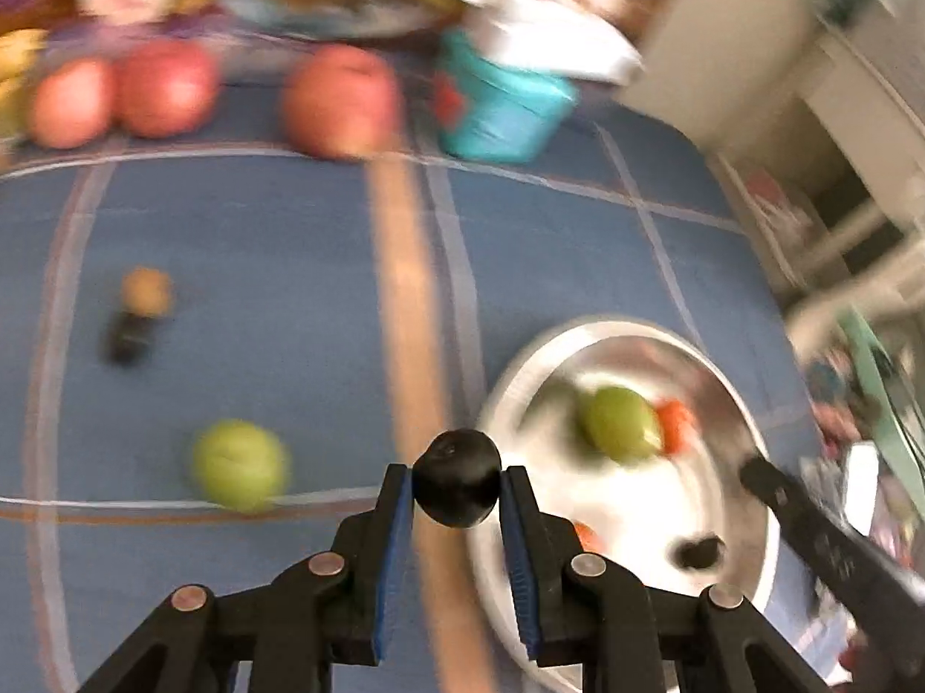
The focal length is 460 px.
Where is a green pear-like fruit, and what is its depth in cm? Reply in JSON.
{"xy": [239, 464], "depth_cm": 15.5}
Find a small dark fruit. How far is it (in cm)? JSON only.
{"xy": [129, 340], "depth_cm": 18.3}
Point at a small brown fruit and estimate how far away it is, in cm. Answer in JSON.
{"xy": [146, 290], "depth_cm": 19.2}
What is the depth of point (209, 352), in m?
0.209
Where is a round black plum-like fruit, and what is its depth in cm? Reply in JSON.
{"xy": [458, 479], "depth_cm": 11.7}
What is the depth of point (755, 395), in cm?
34.0
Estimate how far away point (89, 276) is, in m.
0.198
